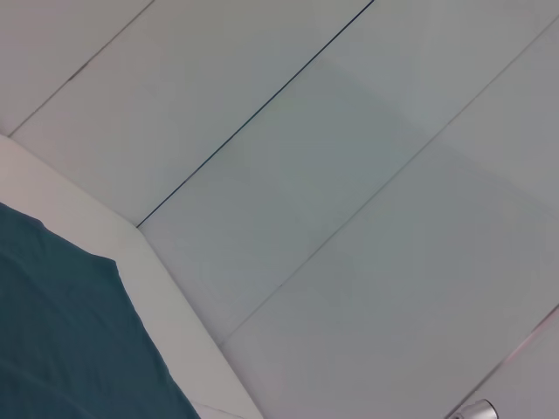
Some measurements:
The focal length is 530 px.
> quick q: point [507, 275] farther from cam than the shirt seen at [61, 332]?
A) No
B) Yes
B) Yes
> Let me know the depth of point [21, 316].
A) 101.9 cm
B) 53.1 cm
B) 53.1 cm
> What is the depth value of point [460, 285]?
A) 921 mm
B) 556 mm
A) 921 mm
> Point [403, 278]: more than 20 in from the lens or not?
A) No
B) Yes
B) Yes
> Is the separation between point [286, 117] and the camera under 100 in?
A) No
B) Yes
B) Yes
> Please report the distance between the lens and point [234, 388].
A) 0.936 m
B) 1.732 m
A) 0.936 m
